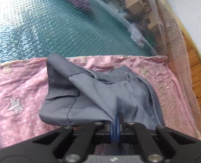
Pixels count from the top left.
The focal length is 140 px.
How much deeper does the spot at [56, 9] sit in the image than the spot at [15, 86] in cm? Answer: 16.1cm.
How far from the camera would you say the pink sheet at [11, 93] is in cm? Answer: 18.4cm.
Does the spot at [45, 34] appear deeper in the image than the spot at [78, 16]? (Y/N) Answer: N.
What's the camera's distance to the spot at [36, 63] in cm? Answer: 23.3cm.
Please give distance of the spot at [36, 63] from the pink sheet at [11, 93]. I need it in cm. Answer: 7.3cm.
What depth would a depth sensor at the camera report for the spot at [128, 22] in cm? Answer: 57.1cm.
Depth estimate for the spot at [118, 22], please. I need it in cm. Answer: 55.0cm.
